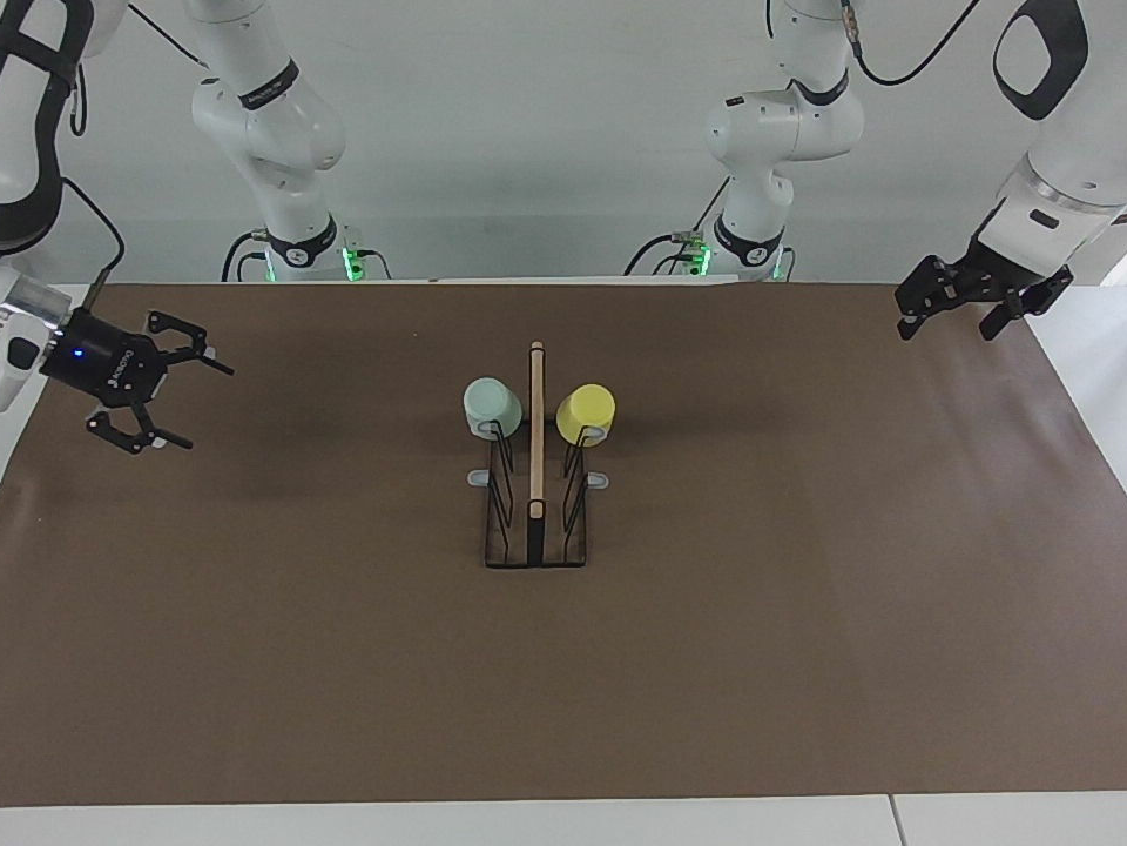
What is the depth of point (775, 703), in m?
0.849
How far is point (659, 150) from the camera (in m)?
1.760
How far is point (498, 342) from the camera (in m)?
1.171
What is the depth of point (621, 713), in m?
0.841
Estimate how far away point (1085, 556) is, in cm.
97.3
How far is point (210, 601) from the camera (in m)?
0.907
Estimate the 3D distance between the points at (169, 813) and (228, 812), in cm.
6.2
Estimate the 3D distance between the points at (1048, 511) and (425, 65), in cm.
141.9
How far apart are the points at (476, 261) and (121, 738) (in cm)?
148.7
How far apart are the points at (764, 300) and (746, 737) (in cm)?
71.6
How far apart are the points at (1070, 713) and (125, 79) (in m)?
1.987
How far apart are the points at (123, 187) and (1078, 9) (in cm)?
188.2
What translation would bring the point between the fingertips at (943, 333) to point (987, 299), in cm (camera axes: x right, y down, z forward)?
0.7, -2.5, -6.4
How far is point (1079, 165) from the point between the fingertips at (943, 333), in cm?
24.1
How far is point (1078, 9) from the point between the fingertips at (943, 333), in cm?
31.5
